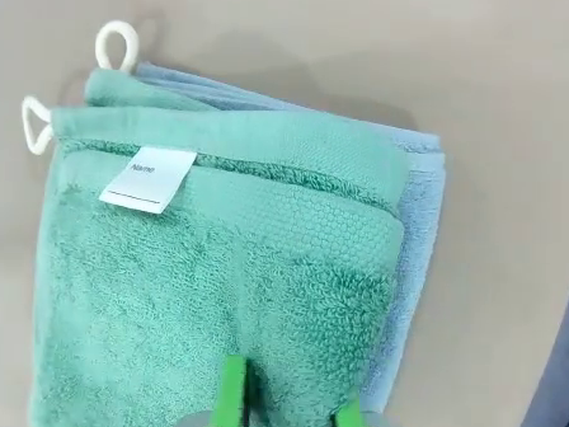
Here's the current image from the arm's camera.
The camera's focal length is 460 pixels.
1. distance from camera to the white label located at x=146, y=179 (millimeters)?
176 mm
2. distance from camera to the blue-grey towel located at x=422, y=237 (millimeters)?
191 mm
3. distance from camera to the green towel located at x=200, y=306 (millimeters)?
159 mm
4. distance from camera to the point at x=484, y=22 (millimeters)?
205 mm
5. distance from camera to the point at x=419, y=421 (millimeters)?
241 mm
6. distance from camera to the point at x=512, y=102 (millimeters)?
210 mm
